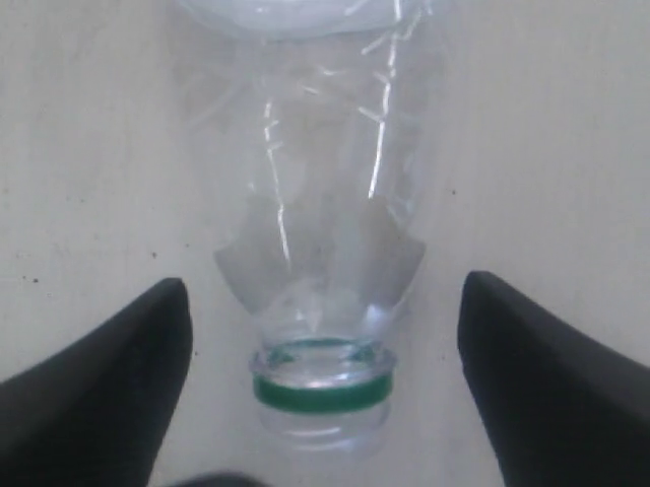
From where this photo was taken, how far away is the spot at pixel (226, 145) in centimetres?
14.9 centimeters

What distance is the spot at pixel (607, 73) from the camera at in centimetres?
13.2 centimeters

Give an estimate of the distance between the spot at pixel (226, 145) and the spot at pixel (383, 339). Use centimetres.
7.3 centimeters

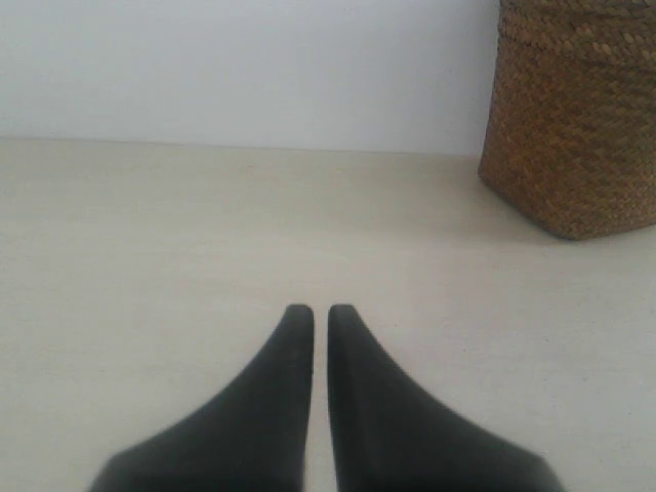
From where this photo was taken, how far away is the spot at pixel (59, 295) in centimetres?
41.5 centimeters

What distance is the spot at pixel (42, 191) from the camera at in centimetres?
56.3 centimeters

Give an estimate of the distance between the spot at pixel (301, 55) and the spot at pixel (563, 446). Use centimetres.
49.6 centimeters

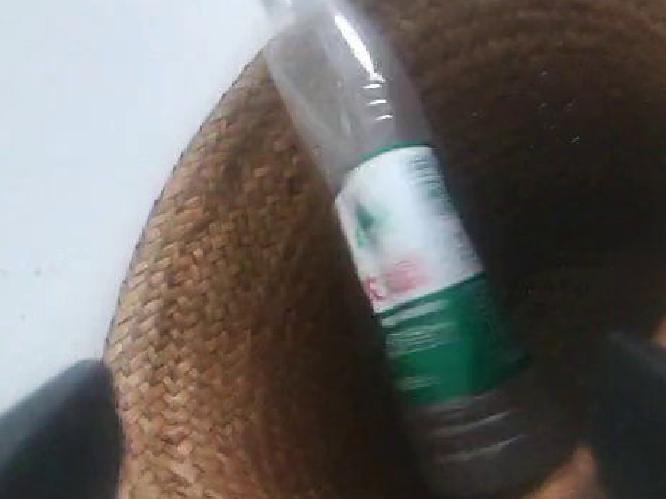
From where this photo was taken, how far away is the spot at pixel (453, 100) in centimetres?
33.3 centimeters

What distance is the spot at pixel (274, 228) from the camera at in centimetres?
36.7 centimeters

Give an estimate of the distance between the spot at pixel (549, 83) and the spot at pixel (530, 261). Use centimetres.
11.3 centimeters

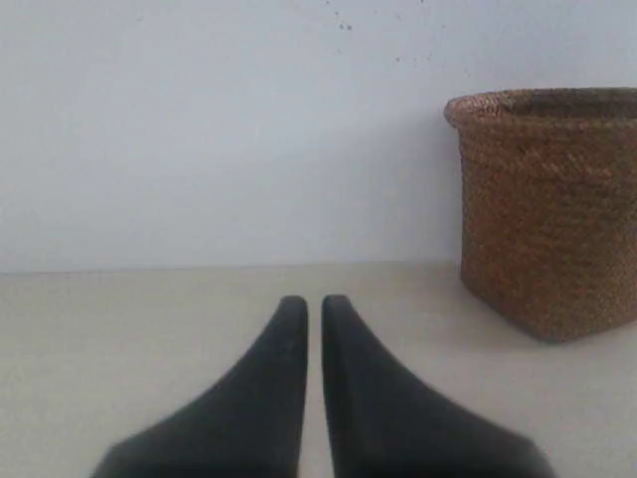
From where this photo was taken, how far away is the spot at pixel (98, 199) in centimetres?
67.2 centimeters

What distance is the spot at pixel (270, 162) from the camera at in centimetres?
66.5 centimeters

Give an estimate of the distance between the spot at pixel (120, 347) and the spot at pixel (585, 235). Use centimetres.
48.3 centimeters

